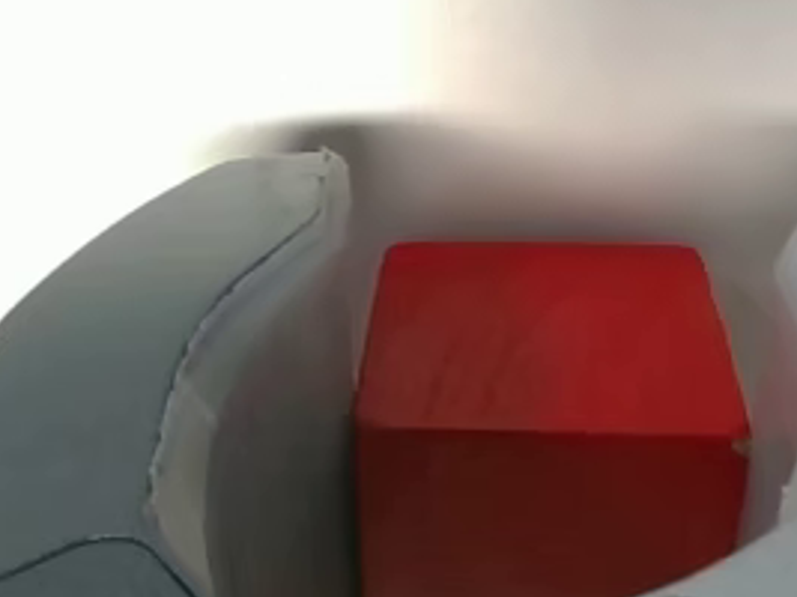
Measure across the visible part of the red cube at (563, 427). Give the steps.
Actual span ≈ 3.9 cm
Edge pixels: (358, 437), (743, 419)
Apparent span = sqrt((743 - 358)^2 + (437 - 419)^2) = 385 px
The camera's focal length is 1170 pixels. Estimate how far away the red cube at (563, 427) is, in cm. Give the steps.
Depth = focal length * actual span / apparent span = 1170 * 3.9 / 385 = 11.9 cm
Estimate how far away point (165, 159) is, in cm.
15.5
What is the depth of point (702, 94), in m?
0.141
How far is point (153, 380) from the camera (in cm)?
9.0
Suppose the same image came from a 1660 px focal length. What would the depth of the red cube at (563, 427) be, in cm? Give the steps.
Depth = focal length * actual span / apparent span = 1660 * 3.9 / 385 = 16.8 cm
